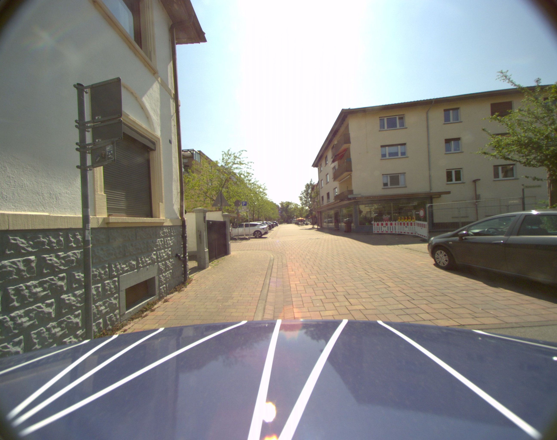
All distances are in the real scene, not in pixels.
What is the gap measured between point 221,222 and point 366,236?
12.4 meters

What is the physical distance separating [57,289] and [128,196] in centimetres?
172

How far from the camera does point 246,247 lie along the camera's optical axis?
41.4 feet

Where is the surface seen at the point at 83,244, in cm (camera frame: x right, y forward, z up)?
(-241, 241, -27)

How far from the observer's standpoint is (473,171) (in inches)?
706

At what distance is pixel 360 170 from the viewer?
19250mm

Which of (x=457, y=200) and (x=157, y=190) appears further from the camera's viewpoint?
(x=457, y=200)

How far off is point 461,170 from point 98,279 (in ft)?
83.5

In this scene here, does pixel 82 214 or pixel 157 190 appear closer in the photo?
pixel 82 214

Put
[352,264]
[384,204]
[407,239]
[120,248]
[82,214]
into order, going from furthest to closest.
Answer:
[384,204] > [407,239] > [352,264] > [120,248] > [82,214]

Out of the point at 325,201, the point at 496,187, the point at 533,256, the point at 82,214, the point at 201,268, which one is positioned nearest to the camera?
the point at 82,214

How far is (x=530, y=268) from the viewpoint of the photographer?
11.2 feet

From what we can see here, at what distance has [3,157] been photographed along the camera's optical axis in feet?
5.88

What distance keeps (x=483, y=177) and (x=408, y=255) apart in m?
17.5

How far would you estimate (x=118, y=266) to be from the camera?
291 centimetres

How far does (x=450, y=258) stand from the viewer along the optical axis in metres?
4.99

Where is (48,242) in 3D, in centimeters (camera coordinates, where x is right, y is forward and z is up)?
(-243, 205, -21)

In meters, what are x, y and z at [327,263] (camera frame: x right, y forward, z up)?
(1.80, 7.29, -1.52)

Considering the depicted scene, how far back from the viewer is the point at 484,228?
14.0 feet

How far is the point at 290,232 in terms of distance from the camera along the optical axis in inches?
992

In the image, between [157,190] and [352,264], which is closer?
[157,190]

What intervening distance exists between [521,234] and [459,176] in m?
22.4

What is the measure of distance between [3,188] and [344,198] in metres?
21.0
